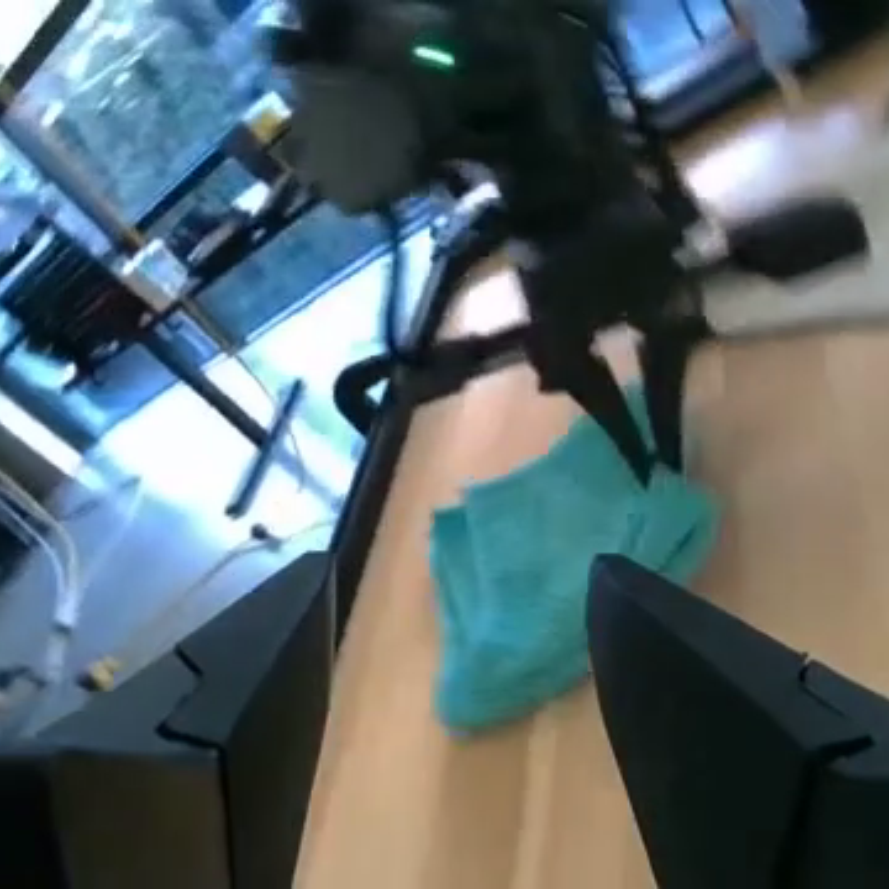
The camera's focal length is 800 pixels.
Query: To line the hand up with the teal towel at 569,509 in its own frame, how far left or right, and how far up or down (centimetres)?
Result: Right 7.5 cm, down 11.0 cm.
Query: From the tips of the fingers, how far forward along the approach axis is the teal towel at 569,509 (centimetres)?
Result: 27.4 cm.
